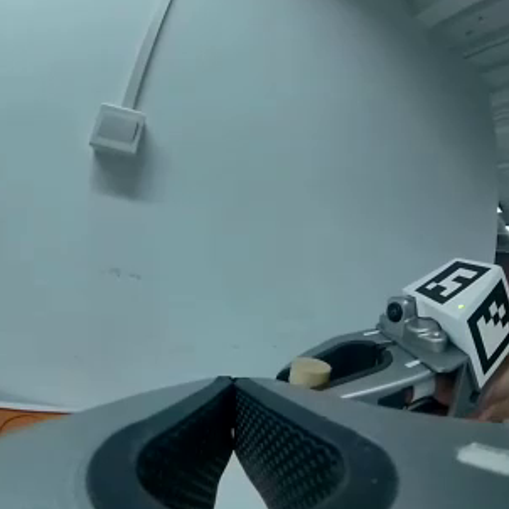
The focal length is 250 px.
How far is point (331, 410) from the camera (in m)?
0.074
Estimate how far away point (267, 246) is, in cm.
59.3
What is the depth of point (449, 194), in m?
0.881
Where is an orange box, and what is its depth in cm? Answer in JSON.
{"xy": [17, 422], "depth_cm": 30.4}
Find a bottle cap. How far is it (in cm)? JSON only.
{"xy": [309, 371], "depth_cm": 16.7}
